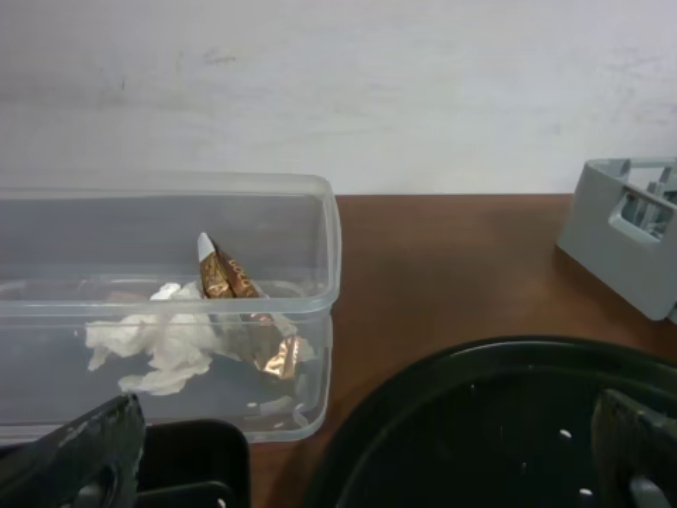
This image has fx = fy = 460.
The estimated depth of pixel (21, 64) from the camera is 51.9cm.
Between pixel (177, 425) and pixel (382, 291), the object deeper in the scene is pixel (382, 291).
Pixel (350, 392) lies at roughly 32.5cm from the camera.
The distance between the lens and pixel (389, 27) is 53.8cm.
